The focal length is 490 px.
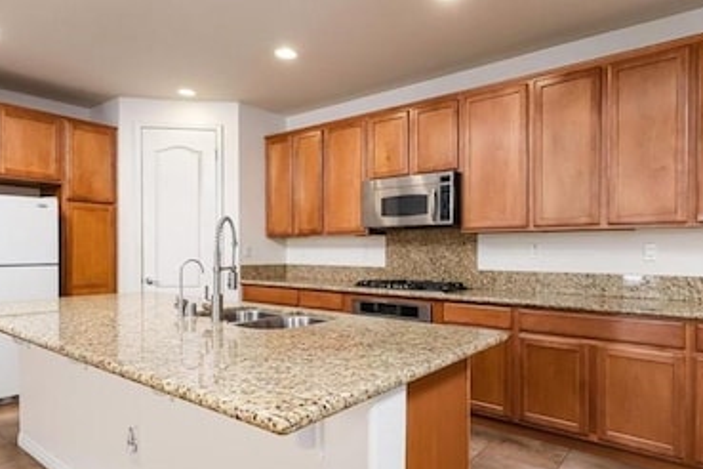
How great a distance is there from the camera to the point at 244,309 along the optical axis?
246 centimetres

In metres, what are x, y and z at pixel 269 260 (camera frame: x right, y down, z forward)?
(-0.81, 0.27, 4.97)

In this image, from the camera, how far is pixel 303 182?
460cm

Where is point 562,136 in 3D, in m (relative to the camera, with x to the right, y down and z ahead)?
(1.32, -0.60, 3.04)

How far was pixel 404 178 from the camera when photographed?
3.78 m

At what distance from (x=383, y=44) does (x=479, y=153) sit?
3.21 feet

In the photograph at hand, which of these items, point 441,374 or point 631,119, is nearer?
point 441,374

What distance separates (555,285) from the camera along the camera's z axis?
10.9ft

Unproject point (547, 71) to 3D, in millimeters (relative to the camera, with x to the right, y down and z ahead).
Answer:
(1245, -1021, 3114)

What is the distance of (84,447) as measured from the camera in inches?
89.6

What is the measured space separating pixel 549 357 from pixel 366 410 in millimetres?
1952

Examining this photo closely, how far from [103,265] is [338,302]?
83.7 inches

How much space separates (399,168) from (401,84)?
800mm

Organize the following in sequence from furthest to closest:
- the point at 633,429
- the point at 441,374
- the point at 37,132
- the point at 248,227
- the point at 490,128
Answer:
the point at 248,227
the point at 37,132
the point at 490,128
the point at 633,429
the point at 441,374

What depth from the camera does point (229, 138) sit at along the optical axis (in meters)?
4.70

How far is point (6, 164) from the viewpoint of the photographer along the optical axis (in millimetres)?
3869

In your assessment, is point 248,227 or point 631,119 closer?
point 631,119

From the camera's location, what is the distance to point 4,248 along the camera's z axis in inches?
144

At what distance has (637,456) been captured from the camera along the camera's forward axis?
99.9 inches

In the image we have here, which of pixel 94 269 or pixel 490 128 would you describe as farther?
pixel 94 269

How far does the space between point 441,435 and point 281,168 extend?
358cm

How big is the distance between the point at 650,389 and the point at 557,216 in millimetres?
1117

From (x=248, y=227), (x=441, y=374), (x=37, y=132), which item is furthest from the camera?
(x=248, y=227)
